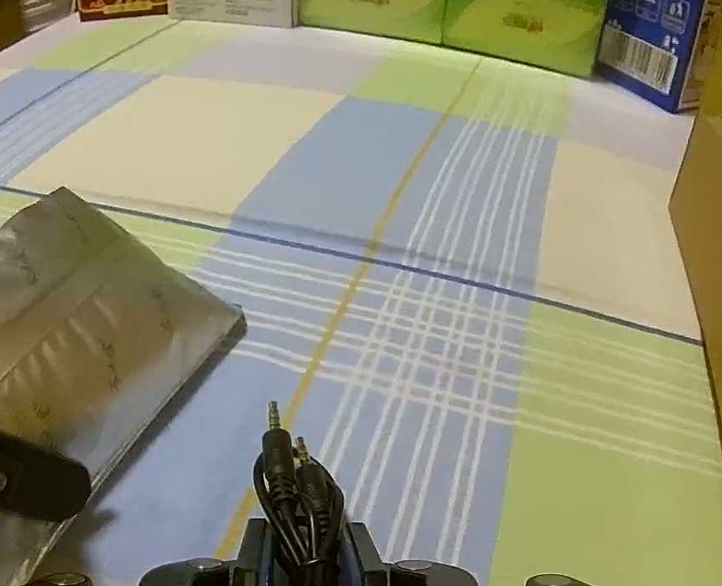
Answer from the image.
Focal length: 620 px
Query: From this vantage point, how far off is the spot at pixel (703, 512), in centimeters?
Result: 19 cm
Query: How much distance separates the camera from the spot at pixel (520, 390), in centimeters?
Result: 23 cm
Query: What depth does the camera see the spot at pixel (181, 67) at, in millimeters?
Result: 464 mm
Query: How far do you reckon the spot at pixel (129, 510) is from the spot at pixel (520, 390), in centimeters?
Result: 14 cm
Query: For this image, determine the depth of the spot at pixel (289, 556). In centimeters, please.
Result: 12 cm
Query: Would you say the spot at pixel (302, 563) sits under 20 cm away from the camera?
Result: yes
